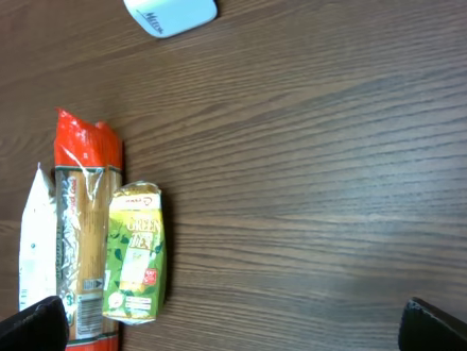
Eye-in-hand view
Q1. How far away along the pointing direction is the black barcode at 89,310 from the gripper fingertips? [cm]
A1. 19.8 cm from the fingertips.

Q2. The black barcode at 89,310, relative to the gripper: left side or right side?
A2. I'd say left.

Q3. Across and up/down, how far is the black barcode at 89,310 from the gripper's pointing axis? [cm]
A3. The gripper should go 14.8 cm to the left and 18.8 cm down.

